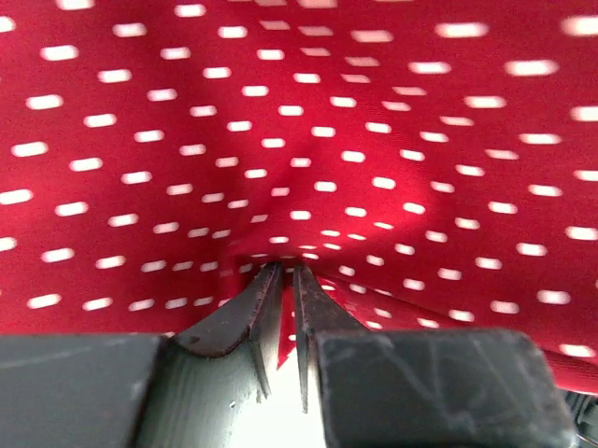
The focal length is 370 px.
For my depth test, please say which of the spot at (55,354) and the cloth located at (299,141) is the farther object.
The cloth located at (299,141) lies farther out.

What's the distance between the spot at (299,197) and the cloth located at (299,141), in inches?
Somewhere around 0.8 inches.

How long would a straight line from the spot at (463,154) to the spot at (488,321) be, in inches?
It's about 2.1 inches.

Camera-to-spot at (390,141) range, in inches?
I'd estimate 4.4 inches.

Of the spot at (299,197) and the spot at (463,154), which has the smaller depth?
It's the spot at (463,154).

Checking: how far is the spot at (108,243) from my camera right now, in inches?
4.5 inches, roughly.

